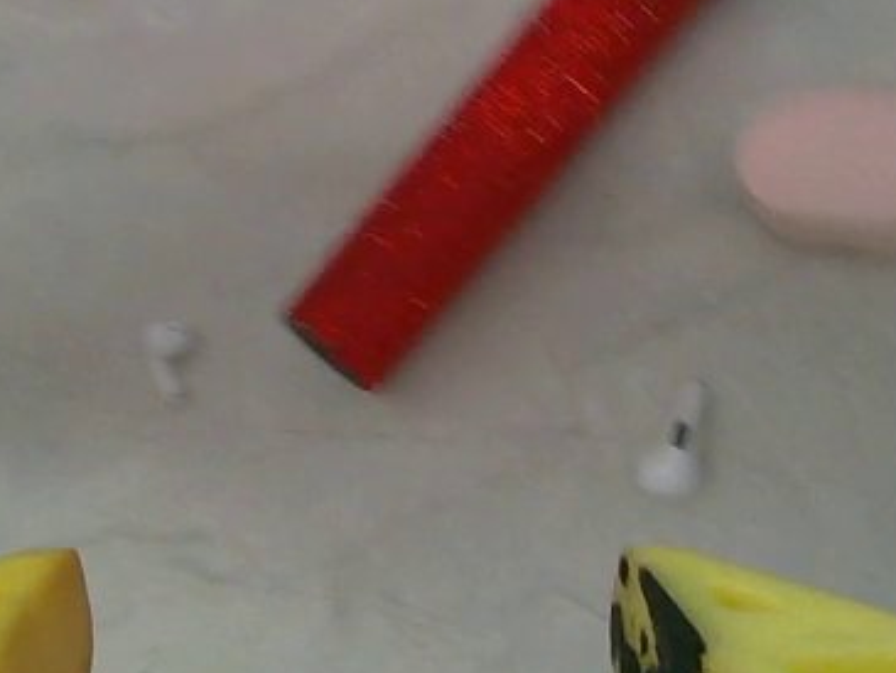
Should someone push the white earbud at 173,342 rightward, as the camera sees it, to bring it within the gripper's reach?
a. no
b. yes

b.

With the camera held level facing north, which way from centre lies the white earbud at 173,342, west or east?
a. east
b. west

b.

